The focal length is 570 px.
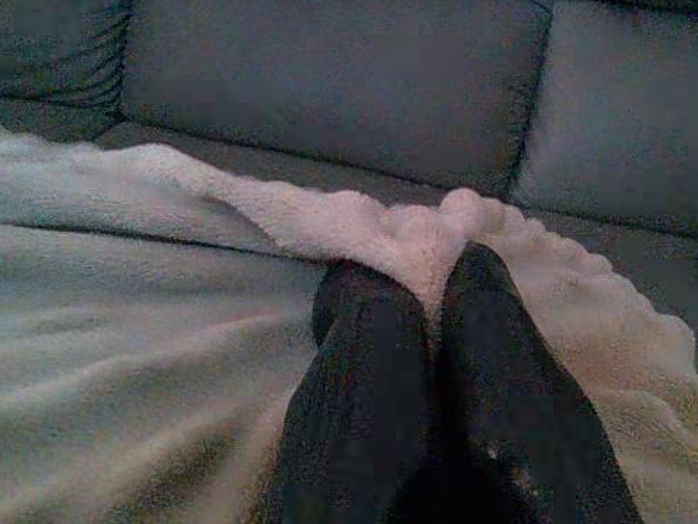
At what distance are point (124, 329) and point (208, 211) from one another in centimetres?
2.8

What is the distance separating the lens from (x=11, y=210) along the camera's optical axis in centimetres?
11.6

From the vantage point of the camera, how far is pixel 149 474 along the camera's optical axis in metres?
0.075

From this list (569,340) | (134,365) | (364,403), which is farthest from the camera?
(569,340)

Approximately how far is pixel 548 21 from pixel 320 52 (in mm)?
277

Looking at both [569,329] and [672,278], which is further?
[672,278]

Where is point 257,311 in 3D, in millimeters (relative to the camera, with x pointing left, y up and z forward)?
(17, -9, 108)

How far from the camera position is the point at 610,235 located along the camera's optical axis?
26.58 inches

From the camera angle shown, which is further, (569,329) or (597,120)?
(597,120)

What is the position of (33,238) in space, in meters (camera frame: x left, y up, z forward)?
(0.060, 0.005, 0.112)

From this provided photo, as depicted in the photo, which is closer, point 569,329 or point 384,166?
point 569,329

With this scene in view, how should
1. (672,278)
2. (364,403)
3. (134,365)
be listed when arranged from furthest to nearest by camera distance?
(672,278)
(134,365)
(364,403)

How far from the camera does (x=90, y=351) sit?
0.318ft

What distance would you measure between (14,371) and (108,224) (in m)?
0.034

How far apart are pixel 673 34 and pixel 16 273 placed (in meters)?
0.744

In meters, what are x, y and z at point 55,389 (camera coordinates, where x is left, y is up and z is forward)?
(0.042, -0.018, 0.085)

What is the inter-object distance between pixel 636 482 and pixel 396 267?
4.7 centimetres

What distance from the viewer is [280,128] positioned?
0.705 meters

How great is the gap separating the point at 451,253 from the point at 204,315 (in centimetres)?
4.7

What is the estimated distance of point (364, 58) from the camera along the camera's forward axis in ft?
2.212

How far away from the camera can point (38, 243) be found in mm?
111

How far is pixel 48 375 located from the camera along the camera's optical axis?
91mm

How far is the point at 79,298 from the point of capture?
4.25 inches
